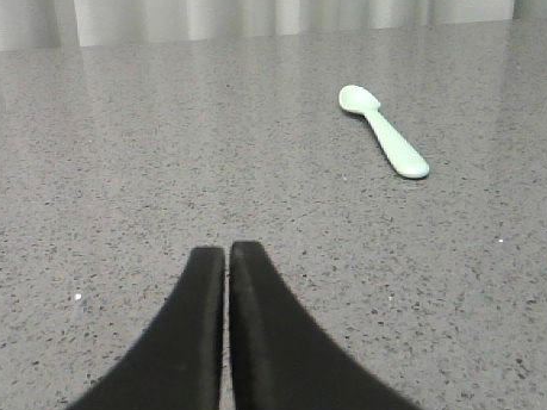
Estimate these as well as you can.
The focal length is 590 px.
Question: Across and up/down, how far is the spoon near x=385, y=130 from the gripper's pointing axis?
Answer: 130 millimetres right / 90 millimetres down

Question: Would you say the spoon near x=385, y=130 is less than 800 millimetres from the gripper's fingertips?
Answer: yes

